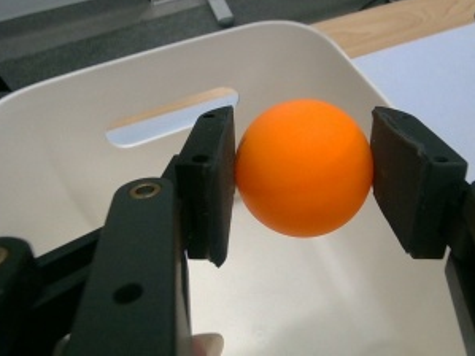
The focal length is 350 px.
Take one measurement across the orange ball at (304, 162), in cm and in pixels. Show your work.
Real span ~ 4.6 cm
Opposite edges: (304, 99), (304, 237)
Span in pixels = 237 - 99 = 138 px
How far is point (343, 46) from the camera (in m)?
0.44
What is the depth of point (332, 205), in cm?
10.4
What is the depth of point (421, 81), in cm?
37.5
